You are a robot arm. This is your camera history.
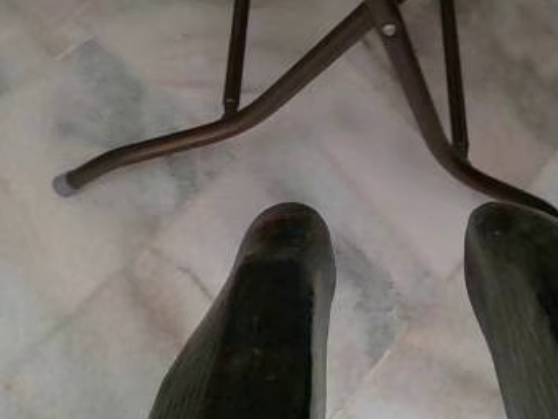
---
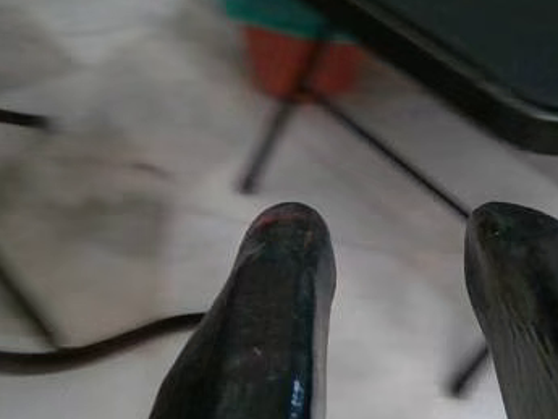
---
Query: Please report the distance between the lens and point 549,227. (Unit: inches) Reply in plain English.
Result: Around 3.4 inches.
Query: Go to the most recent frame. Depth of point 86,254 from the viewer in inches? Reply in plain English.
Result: Roughly 34.9 inches.
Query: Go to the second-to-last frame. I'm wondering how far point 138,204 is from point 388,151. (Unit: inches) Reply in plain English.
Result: Somewhere around 12.8 inches.
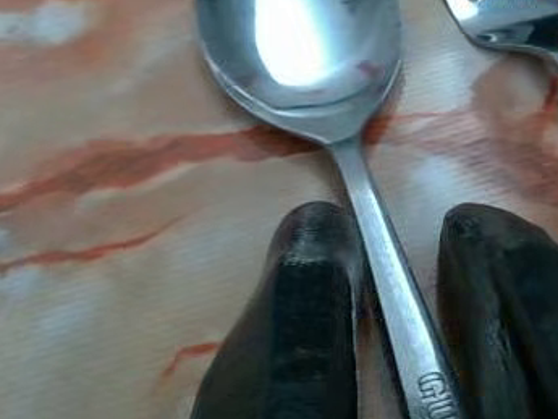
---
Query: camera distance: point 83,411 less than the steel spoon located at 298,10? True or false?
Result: true
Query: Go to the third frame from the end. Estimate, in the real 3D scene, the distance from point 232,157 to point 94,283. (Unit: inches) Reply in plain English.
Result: Approximately 8.8 inches.
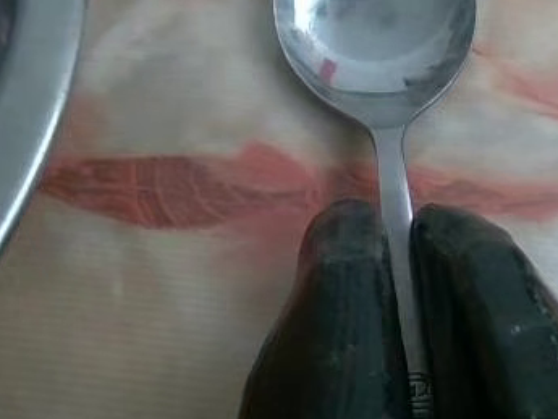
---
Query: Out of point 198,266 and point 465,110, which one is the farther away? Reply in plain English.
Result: My answer is point 465,110.
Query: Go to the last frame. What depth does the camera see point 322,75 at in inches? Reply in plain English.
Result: That's 4.8 inches.
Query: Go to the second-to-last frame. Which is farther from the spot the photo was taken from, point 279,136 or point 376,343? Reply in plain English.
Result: Point 279,136 is further.
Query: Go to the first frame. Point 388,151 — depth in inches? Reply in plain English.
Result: It's 33.7 inches away.
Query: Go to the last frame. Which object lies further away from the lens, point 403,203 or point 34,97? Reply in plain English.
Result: Point 403,203, by depth.
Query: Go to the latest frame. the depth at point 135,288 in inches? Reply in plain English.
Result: Approximately 4.1 inches.
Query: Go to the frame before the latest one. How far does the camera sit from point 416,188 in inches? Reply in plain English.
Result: Around 4.5 inches.
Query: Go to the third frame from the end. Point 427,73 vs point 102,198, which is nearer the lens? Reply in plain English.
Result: Point 427,73 is closer to the camera.
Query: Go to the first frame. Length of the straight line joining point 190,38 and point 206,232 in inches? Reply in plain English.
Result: It comes to 11.7 inches.
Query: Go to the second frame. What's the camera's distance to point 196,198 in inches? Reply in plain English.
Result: 37.3 inches from the camera.
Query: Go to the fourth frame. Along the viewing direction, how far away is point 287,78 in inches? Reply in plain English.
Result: The camera is 5.1 inches from point 287,78.
